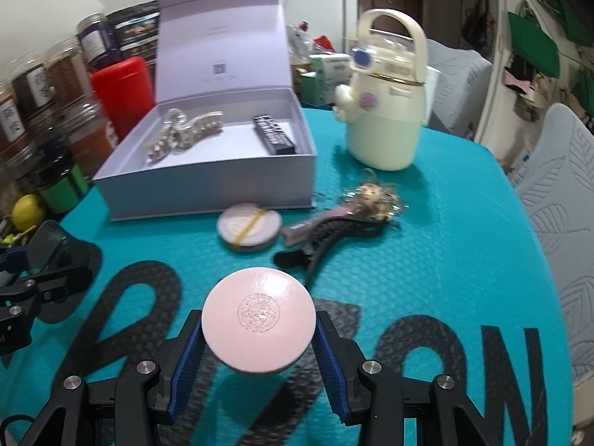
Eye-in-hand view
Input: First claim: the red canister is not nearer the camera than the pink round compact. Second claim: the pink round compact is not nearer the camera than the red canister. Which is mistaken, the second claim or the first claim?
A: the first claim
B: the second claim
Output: B
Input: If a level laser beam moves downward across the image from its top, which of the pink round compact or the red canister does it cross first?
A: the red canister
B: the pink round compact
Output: A
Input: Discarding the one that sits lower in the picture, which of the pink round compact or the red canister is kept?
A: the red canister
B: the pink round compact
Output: A
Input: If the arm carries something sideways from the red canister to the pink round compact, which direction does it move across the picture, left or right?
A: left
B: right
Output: B
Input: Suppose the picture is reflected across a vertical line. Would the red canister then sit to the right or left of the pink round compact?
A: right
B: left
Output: A
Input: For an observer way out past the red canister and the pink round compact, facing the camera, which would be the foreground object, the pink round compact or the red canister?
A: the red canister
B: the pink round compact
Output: A
